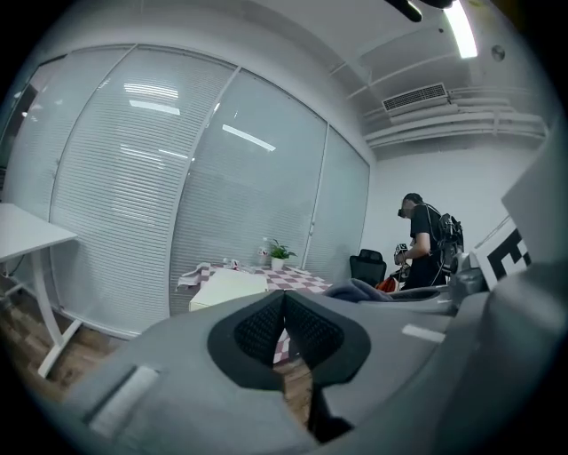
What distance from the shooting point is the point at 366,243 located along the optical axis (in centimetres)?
181.4

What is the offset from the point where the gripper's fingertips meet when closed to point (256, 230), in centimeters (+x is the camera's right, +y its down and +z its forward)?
(-20.5, -1.5, 88.4)

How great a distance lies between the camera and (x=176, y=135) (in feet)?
2.059

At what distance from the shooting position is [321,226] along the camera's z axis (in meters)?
1.338

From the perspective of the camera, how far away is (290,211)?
113.4 cm

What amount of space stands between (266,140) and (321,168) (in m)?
0.629

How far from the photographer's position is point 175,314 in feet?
2.275

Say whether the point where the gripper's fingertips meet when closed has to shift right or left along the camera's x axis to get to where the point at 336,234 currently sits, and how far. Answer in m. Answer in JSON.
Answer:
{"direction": "right", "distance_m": 0.615}

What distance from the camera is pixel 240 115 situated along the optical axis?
83.0cm

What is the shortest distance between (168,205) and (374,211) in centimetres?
244.9

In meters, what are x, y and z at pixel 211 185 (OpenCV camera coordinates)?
(-0.470, -0.265, 0.802)

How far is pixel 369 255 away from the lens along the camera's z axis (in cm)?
158.9

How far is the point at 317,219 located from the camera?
1.296m

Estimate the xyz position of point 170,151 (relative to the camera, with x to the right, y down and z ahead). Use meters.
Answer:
(-0.704, -0.465, 0.630)

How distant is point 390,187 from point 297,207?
5.830 ft

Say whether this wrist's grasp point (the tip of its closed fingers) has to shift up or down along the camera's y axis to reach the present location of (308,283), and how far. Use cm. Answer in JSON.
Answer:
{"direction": "down", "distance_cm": 32.4}

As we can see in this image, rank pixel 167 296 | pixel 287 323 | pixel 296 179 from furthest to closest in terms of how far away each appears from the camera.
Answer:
pixel 296 179 > pixel 167 296 > pixel 287 323

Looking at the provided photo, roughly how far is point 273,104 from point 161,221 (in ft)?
4.232

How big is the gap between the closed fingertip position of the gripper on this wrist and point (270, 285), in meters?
0.647

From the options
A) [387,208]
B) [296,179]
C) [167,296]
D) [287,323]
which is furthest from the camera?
[387,208]

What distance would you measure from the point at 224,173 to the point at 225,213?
274 millimetres

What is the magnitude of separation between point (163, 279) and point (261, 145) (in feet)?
3.859

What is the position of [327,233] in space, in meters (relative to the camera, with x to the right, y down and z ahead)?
(0.470, 0.083, 1.392)

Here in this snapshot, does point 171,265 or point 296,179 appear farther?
point 296,179

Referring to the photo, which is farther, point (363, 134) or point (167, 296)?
point (363, 134)

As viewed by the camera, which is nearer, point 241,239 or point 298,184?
point 241,239

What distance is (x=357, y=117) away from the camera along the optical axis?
5.566 ft
